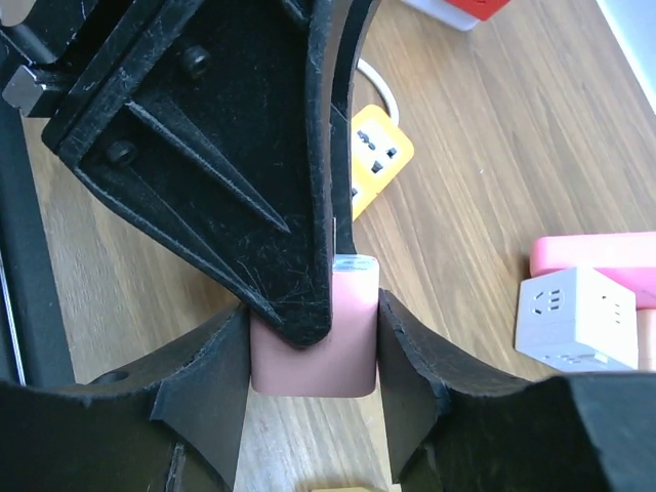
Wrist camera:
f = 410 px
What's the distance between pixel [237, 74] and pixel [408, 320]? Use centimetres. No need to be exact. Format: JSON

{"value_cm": 7}

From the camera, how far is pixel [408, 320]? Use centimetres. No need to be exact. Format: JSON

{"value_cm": 11}

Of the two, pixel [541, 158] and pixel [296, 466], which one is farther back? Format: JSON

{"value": "pixel [541, 158]"}

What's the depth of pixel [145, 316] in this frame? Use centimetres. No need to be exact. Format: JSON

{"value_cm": 21}

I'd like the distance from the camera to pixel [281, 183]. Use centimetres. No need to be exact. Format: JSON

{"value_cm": 10}

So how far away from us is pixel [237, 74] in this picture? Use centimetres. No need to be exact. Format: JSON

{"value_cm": 9}

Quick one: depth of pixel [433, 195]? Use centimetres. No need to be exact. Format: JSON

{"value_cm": 33}

